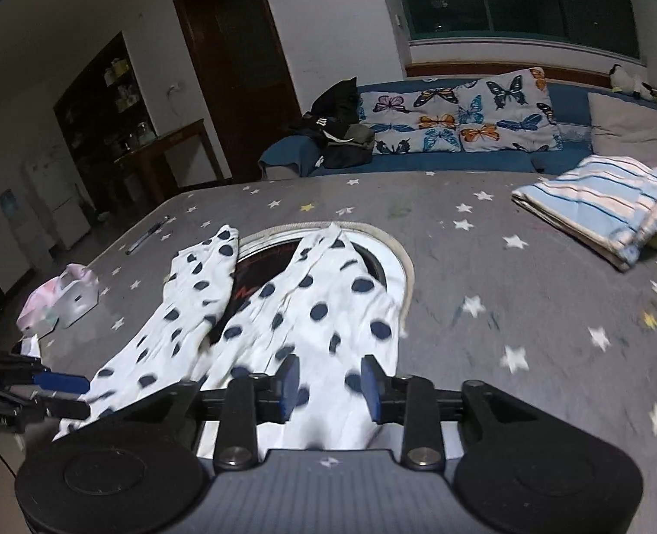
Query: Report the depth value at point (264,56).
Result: 2.07 m.
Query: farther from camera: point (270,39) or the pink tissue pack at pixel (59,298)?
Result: Point (270,39).
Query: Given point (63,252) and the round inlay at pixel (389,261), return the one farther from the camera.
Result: Point (63,252).
